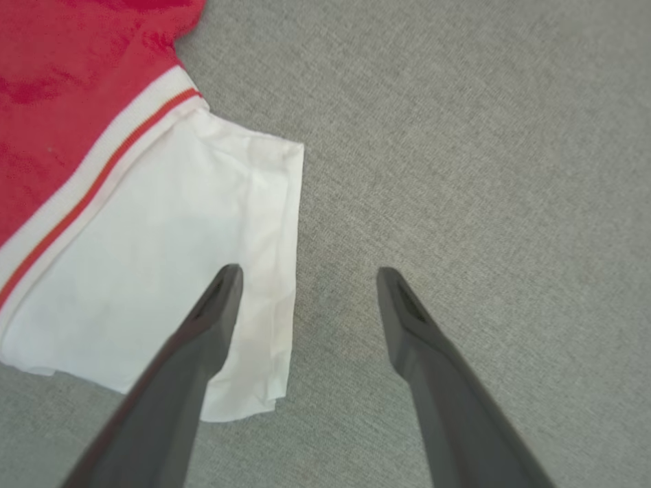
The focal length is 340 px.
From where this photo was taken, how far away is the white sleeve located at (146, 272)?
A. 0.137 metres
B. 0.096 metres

A.

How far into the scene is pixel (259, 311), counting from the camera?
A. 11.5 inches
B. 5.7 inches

B.

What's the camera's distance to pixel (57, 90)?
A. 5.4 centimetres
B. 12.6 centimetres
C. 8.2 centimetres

B.

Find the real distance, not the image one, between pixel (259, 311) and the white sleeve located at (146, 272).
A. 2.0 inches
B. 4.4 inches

A.

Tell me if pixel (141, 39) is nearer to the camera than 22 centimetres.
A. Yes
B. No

A.

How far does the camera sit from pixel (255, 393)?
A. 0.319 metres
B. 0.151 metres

B.

